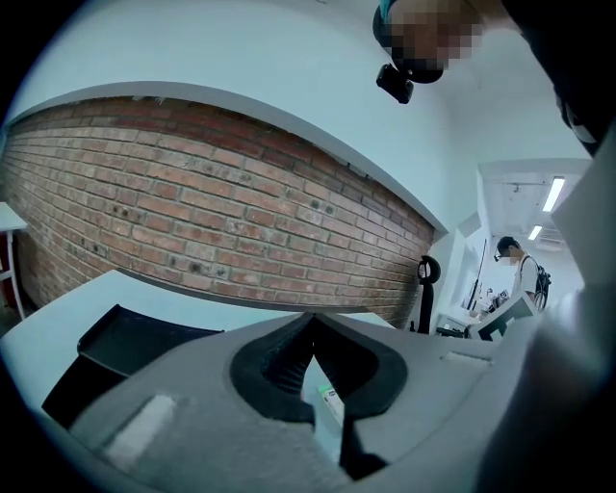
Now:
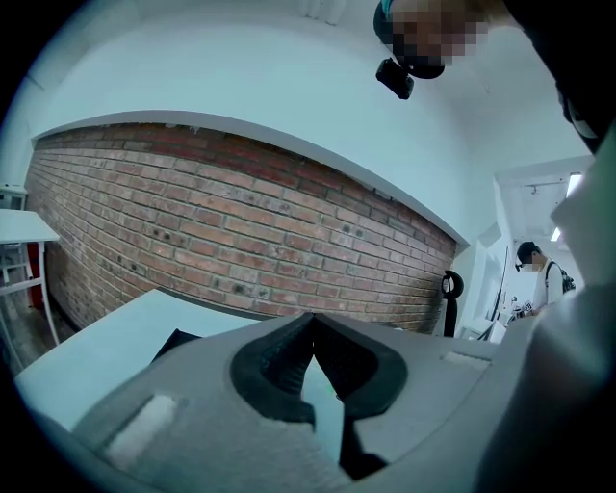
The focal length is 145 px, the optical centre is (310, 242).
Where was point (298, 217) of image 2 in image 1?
[261, 189]
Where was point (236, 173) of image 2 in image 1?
[196, 143]
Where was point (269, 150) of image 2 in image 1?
[234, 118]
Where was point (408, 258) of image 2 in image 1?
[383, 240]
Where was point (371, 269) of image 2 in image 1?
[341, 249]
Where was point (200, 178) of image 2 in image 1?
[160, 149]
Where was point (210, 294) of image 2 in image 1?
[167, 273]
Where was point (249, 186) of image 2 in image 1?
[209, 155]
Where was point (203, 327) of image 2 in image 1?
[154, 308]
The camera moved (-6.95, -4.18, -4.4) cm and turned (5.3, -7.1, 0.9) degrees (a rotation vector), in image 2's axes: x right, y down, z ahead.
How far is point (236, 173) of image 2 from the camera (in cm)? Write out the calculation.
Match in image 1: (196, 143)
Lens distortion: too large to triangulate
Depth ≈ 48.9 cm
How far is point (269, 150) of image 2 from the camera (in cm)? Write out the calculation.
Match in image 1: (234, 118)
Lens distortion: too large to triangulate
Depth ≈ 51.7 cm
